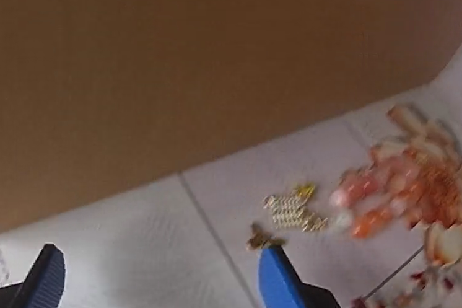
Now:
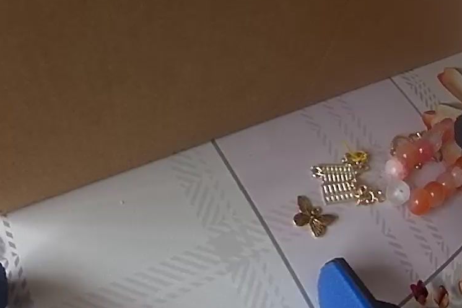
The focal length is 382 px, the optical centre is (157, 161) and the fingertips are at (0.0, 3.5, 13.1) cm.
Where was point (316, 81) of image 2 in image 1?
[273, 124]
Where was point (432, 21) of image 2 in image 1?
[384, 68]
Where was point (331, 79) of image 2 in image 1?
[287, 122]
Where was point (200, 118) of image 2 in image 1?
[171, 156]
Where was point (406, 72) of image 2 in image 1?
[358, 109]
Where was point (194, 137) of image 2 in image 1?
[163, 170]
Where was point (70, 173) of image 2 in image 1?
[56, 200]
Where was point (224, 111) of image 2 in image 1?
[191, 151]
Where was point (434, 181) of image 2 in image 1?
[374, 210]
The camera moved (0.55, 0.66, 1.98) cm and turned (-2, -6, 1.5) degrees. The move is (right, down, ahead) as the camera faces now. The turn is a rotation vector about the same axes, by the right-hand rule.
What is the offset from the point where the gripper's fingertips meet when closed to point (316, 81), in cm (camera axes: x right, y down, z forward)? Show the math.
Match in image 1: (273, 124)
Lens distortion: too large to triangulate
Estimated depth ≈ 13.2 cm
Right of the camera ≈ 5.9 cm
Down from the camera ≈ -3.0 cm
From the fingertips = (right, down, depth) - fingertips = (5.9, -3.0, 13.2) - (0.0, 3.5, 13.1) = (5.9, -6.5, 0.1) cm
Between the fingers? no
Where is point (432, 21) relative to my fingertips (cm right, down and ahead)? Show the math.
Match in image 1: (384, 68)
Lens distortion: too large to triangulate
Estimated depth ≈ 12.7 cm
Right of the camera ≈ 12.1 cm
Down from the camera ≈ -6.2 cm
From the fingertips = (right, down, depth) - fingertips = (12.1, -6.2, 12.7) - (0.0, 3.5, 13.1) = (12.1, -9.7, -0.4) cm
Between the fingers? no
